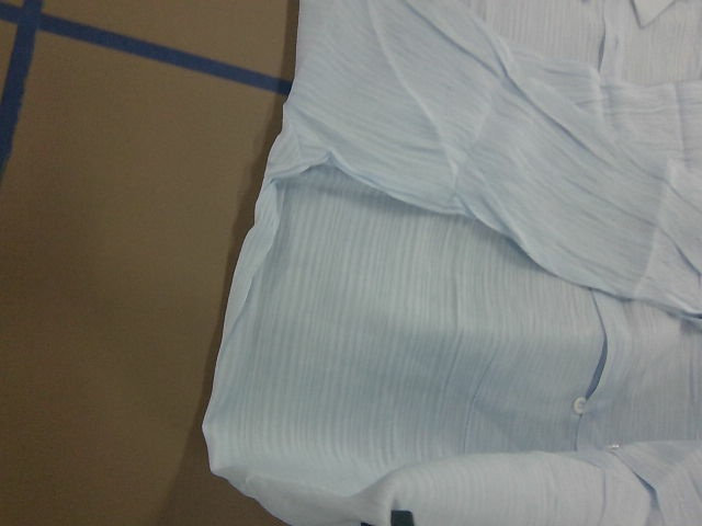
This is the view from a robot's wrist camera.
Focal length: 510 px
pixel column 66, row 389 vs pixel column 332, row 107 nearer camera:
pixel column 66, row 389
spatial distance pixel column 680, row 217 to pixel column 450, row 370 (mm):
252
pixel column 689, row 90 camera depth (mm):
458
deeper object, pixel column 680, row 217 vs pixel column 1, row 164:
pixel column 680, row 217
